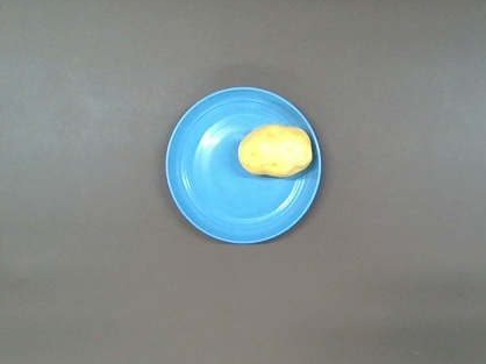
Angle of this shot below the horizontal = 87 degrees
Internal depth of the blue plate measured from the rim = 14 mm
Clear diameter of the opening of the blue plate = 184 mm
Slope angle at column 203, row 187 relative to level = 7 degrees
